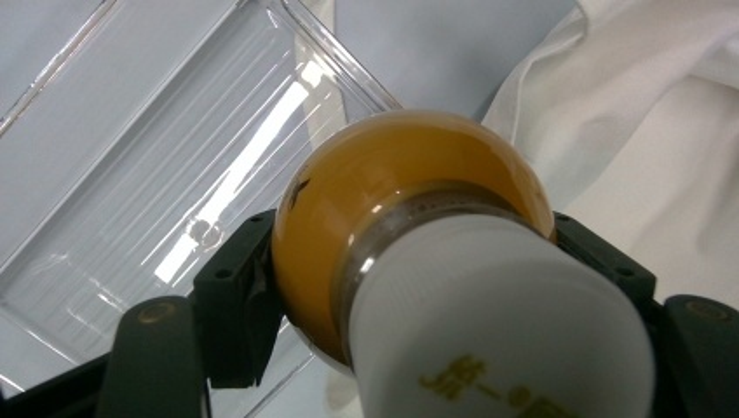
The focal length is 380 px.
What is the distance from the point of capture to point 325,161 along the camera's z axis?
0.079 meters

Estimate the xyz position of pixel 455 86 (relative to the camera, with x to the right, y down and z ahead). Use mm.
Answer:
(54, -75, 232)

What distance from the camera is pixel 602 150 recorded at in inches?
6.99

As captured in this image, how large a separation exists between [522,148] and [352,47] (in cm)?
11.5

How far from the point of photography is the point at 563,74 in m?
0.177

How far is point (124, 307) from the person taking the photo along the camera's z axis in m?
0.246

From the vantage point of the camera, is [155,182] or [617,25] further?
[155,182]

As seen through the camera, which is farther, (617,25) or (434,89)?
(434,89)

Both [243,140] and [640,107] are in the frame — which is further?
[243,140]

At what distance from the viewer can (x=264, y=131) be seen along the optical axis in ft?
0.749

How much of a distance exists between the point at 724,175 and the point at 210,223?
1.093 feet

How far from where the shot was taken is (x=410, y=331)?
0.153ft

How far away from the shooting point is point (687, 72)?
0.541ft

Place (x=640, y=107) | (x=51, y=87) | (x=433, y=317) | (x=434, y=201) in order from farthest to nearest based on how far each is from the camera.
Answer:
1. (x=51, y=87)
2. (x=640, y=107)
3. (x=434, y=201)
4. (x=433, y=317)

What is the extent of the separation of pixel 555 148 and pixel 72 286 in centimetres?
29.4

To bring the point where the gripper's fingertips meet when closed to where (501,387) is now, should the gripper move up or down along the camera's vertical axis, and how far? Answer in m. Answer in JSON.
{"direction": "down", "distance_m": 0.016}

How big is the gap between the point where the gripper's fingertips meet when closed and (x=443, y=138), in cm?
4.1

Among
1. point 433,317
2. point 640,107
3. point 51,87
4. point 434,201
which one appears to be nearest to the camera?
point 433,317

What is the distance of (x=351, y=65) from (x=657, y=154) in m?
0.204

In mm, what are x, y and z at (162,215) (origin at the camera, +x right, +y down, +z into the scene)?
(-128, 4, 235)

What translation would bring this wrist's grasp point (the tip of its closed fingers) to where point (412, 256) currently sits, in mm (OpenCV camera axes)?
(-4, 0, -57)

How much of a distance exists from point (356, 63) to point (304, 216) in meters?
0.172

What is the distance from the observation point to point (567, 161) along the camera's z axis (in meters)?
0.176

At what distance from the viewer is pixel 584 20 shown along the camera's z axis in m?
0.144

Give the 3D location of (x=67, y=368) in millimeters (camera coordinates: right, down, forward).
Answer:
(-202, 108, 252)

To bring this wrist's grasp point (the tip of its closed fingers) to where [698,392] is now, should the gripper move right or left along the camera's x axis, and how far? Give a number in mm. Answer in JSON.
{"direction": "right", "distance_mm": 35}

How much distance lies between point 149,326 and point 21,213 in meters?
0.241
